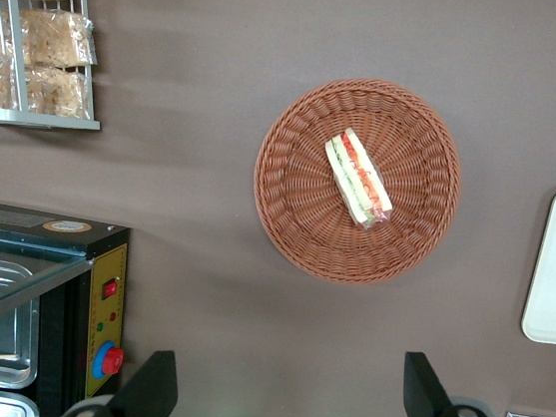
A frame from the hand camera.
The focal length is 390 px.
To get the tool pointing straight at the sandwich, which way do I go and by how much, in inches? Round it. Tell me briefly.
I'd say 2 inches to the right and 3 inches up.
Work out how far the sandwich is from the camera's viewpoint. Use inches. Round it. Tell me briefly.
It's 20 inches away.
